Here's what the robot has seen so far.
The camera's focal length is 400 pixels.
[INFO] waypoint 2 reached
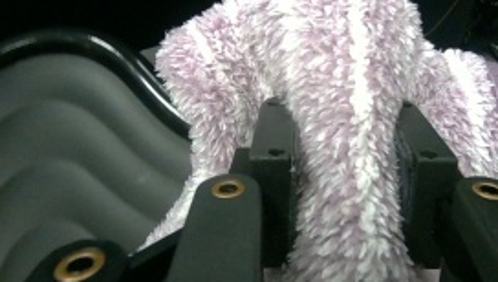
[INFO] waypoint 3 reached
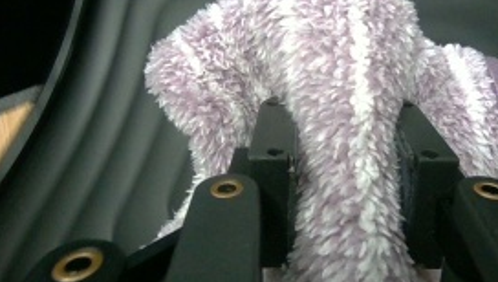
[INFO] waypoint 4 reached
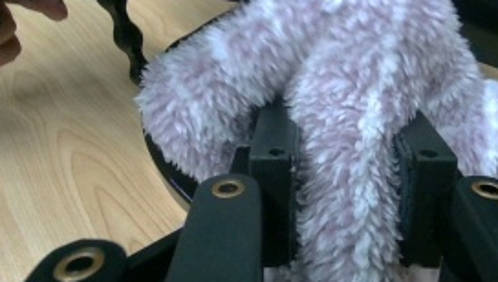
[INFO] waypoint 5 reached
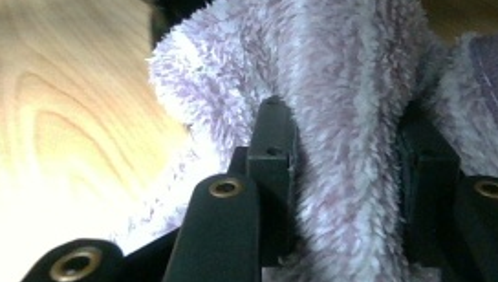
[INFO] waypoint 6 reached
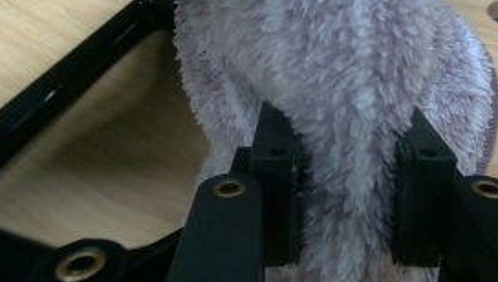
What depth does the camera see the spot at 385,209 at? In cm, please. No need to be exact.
8 cm

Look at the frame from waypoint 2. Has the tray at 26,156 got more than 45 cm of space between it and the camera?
no

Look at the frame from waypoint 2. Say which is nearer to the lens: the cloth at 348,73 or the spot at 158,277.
the spot at 158,277

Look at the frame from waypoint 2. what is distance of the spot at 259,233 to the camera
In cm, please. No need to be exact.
6 cm

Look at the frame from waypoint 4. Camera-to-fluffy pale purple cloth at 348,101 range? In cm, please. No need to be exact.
9 cm

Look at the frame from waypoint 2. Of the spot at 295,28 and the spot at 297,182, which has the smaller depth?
the spot at 297,182

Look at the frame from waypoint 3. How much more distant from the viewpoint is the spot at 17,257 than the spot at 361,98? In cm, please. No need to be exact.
10 cm

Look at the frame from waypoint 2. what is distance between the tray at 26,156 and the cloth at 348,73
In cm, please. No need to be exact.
17 cm

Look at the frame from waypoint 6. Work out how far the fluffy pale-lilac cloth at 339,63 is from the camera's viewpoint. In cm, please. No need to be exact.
8 cm

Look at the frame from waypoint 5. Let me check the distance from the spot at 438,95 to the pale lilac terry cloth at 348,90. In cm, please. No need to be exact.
3 cm

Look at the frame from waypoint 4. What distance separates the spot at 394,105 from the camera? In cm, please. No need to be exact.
9 cm

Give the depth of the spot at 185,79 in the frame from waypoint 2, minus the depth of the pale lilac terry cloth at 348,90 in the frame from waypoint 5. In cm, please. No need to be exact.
5 cm

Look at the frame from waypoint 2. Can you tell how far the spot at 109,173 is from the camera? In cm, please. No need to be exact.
19 cm

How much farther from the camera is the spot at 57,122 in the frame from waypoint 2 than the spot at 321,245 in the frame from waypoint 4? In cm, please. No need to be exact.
12 cm

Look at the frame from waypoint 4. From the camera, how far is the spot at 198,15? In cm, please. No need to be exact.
40 cm

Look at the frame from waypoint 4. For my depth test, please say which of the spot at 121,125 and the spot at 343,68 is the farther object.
the spot at 121,125

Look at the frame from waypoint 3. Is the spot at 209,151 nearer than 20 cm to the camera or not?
yes

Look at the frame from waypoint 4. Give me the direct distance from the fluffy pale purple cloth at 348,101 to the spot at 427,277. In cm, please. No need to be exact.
4 cm

